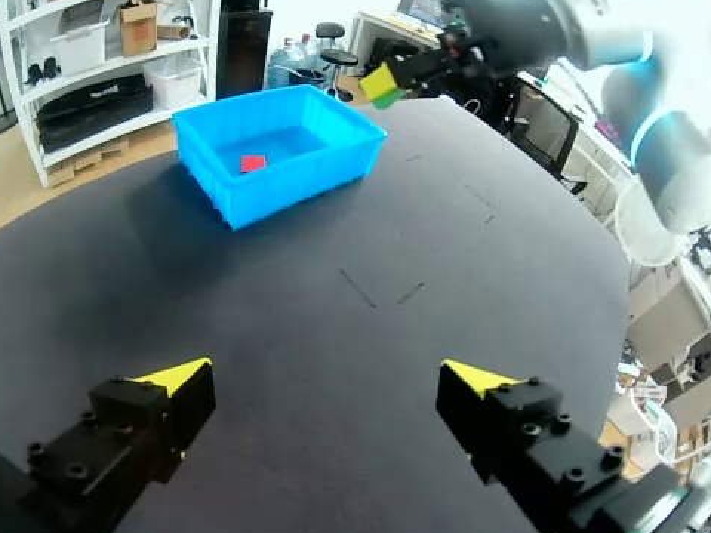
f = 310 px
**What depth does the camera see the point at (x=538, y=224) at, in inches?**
~19.5 in

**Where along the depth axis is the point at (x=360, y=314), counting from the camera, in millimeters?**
~292 mm

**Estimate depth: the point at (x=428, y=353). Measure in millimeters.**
~286 mm

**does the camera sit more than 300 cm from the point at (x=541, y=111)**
No

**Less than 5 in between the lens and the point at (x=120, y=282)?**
No

